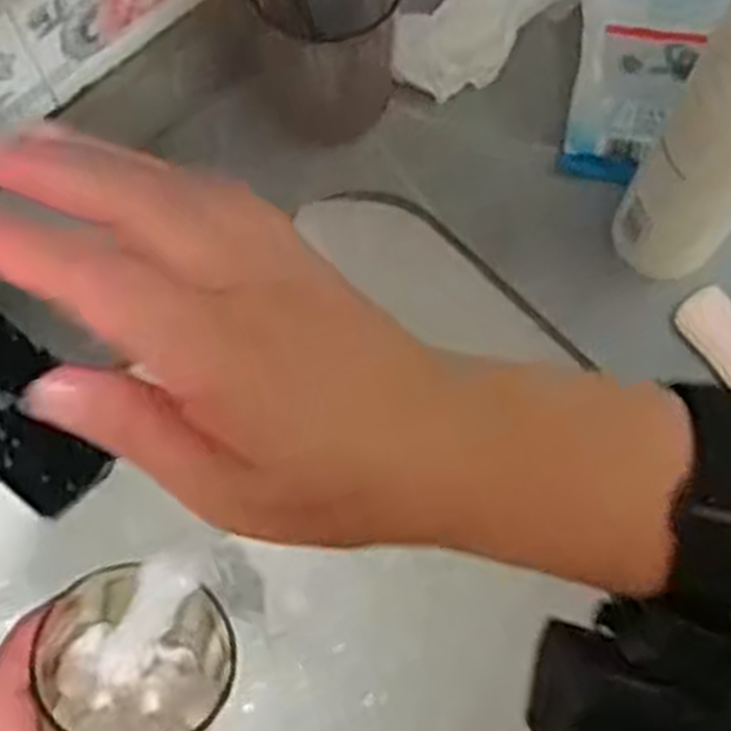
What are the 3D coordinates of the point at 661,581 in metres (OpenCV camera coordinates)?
(0.077, 0.056, 0.277)

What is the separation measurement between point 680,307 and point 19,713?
0.35 m

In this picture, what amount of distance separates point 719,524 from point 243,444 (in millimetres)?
125

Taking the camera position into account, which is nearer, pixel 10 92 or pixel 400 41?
pixel 10 92

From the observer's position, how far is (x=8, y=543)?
0.59 metres

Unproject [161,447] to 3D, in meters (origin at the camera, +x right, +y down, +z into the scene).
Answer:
(-0.054, 0.022, 0.284)

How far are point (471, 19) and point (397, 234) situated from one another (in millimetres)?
120

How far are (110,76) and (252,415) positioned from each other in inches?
12.10

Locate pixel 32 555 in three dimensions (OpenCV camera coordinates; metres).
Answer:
(-0.184, 0.105, 0.599)

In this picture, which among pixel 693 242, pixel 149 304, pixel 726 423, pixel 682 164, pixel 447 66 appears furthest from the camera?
pixel 447 66

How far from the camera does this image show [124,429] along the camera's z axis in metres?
0.28

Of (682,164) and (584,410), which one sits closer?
(584,410)

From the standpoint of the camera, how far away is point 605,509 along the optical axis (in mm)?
283

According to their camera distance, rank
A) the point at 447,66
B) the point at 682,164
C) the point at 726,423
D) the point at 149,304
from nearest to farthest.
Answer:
1. the point at 149,304
2. the point at 726,423
3. the point at 682,164
4. the point at 447,66

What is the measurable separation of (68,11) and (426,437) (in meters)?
0.28

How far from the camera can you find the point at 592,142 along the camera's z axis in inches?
21.27

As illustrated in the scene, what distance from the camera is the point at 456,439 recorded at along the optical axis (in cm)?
29.5

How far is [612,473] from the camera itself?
0.29m

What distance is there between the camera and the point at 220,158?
548 mm

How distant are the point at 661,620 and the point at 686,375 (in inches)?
10.46

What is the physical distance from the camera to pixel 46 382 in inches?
11.22

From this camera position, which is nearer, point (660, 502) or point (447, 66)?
point (660, 502)

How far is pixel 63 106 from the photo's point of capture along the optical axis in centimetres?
50.6
